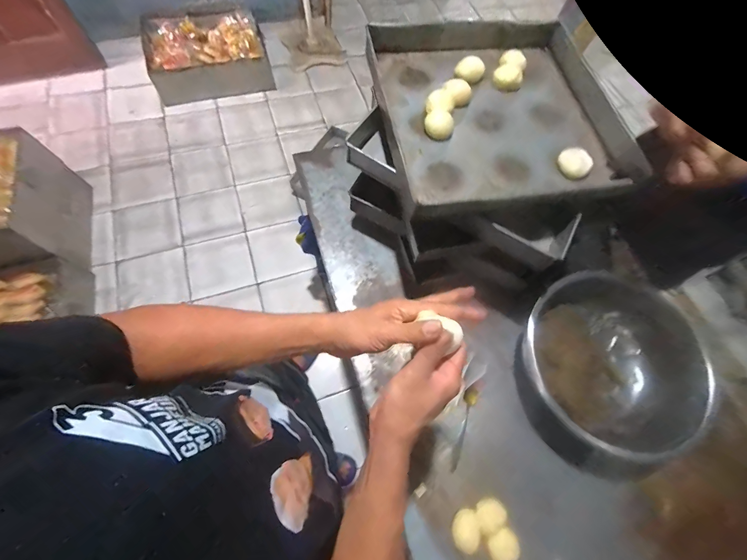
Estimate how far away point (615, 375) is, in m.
0.596
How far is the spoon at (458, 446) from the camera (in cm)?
66.8
